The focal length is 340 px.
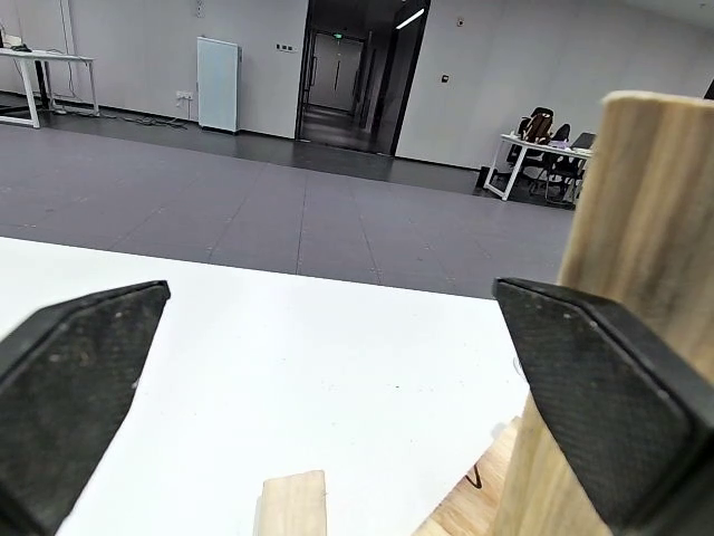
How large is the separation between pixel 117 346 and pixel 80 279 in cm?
33.8

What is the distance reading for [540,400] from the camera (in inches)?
3.03

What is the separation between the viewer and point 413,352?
0.334 metres

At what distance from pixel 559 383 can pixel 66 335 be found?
0.096 metres

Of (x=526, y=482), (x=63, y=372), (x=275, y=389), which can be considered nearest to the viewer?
(x=63, y=372)

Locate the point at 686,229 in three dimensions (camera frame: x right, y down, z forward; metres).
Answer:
(0.075, -0.011, 0.075)

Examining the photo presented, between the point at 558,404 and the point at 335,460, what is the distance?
0.188 metres

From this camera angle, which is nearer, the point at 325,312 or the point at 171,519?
the point at 171,519

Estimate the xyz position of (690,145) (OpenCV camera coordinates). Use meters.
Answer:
(0.072, -0.028, 0.071)

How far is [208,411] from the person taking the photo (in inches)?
9.39

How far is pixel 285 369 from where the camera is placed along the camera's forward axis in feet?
0.938

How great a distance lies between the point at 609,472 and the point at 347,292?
1.135ft

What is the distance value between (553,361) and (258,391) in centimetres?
23.3

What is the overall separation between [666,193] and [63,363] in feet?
0.418

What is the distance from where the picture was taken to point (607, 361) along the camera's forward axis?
5.8 cm

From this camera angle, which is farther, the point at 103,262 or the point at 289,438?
the point at 103,262

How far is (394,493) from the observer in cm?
21.4

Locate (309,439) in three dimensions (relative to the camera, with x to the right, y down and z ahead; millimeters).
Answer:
(-30, 111, 235)

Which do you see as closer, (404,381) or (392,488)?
(392,488)

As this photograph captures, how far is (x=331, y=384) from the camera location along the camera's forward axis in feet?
0.920

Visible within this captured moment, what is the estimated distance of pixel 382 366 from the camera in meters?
0.307

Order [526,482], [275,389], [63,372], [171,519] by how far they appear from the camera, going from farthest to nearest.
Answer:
[275,389], [171,519], [526,482], [63,372]

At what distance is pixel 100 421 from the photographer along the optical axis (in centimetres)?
7.1
